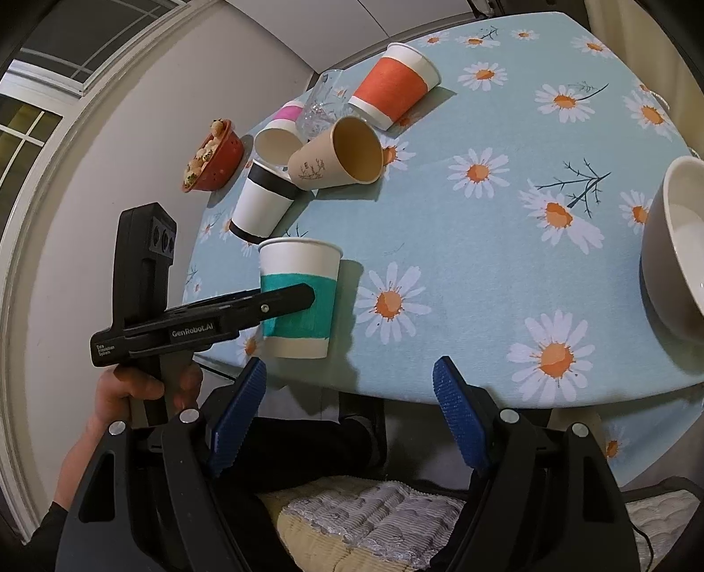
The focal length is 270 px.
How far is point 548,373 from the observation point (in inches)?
5.16

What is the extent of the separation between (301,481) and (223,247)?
1.439 feet

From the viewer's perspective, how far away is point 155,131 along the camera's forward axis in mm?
622

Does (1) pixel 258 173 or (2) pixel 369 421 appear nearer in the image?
(1) pixel 258 173

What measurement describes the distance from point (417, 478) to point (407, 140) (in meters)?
0.665

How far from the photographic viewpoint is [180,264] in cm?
72.2

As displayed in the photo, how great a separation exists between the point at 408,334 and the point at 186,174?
1.892 feet

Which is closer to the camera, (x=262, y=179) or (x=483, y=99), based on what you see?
(x=483, y=99)

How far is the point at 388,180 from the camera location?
0.250 metres

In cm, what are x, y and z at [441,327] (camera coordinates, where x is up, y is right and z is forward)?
(-2.9, 6.3, 18.4)

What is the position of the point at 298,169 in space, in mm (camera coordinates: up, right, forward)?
(121, -55, 262)

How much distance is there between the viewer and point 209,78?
0.770 m

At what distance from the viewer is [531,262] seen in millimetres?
156

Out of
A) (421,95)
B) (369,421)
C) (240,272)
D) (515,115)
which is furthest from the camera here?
(369,421)

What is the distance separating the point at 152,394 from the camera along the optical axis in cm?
14.4

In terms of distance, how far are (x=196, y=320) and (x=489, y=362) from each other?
0.184 m

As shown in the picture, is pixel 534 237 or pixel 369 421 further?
pixel 369 421

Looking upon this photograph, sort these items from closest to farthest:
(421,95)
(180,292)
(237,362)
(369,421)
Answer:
(421,95), (237,362), (369,421), (180,292)

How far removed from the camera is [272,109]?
3.495 ft

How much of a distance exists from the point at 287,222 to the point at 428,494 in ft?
1.622

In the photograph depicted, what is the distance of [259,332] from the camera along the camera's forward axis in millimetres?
303

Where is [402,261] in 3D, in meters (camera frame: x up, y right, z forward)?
(0.020, 0.041, 0.218)

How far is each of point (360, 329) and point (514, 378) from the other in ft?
0.417
